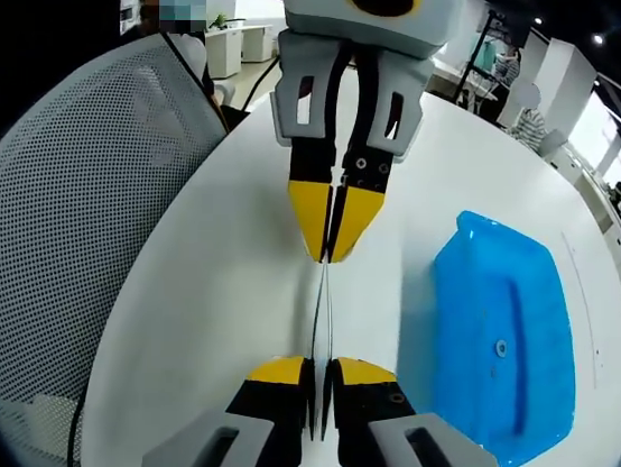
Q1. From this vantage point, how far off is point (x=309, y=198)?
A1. Looks like 11.8 centimetres.

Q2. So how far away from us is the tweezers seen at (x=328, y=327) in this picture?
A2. 13.6 centimetres.

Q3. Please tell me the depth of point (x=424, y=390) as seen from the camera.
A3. About 11.3 centimetres from the camera.

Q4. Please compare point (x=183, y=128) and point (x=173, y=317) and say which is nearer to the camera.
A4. Point (x=173, y=317) is nearer the lens.

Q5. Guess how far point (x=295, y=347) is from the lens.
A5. Estimated at 12.6 centimetres.

